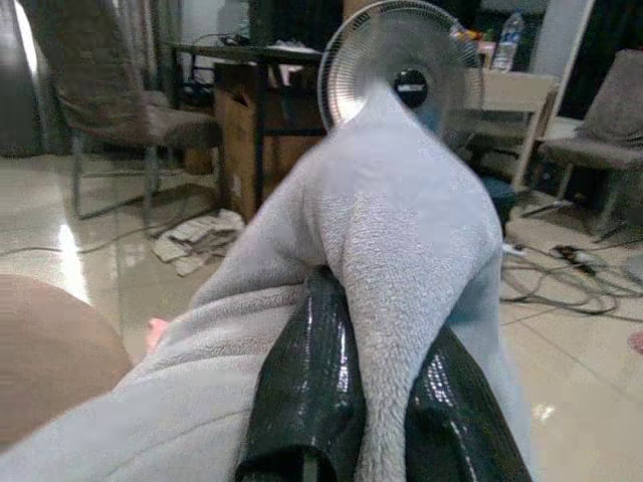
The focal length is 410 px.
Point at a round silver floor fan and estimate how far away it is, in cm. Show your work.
Position in the image: (405, 45)
Edges: (323, 58), (481, 81)
Size in pixels = √((481 − 323)² + (81 − 58)²) = 160 px
Actual size ≈ 42.1 cm
Depth = focal length × actual size ÷ size in pixels = 410 × 42.1 ÷ 160 = 107.9 cm
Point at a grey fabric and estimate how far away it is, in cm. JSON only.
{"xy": [378, 205], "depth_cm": 8.1}
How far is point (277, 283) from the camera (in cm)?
12.0
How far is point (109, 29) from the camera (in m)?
1.149
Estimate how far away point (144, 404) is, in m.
0.084
